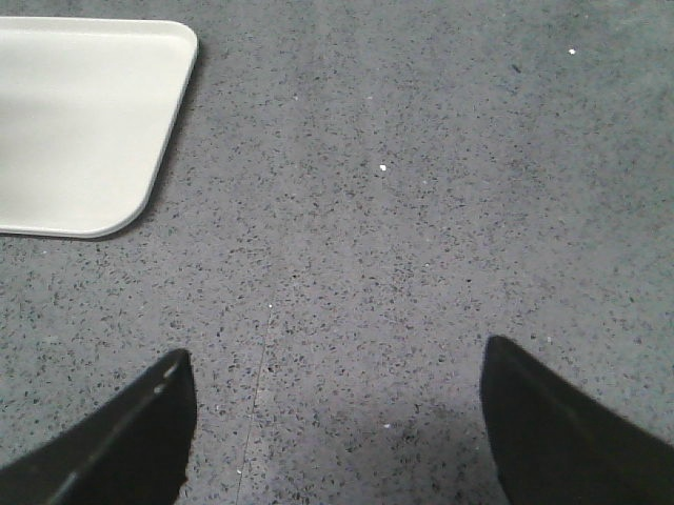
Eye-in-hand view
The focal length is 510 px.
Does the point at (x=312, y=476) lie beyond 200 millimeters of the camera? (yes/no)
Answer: Yes.
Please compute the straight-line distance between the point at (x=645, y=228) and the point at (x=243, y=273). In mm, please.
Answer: Roughly 256 millimeters.
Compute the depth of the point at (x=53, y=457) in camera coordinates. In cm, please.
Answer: Roughly 7.4 centimeters.
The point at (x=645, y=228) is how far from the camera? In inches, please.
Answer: Roughly 13.0 inches.
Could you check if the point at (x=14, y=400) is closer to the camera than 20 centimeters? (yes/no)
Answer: No.
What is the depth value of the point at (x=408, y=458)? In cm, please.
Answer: Roughly 26.1 centimeters.
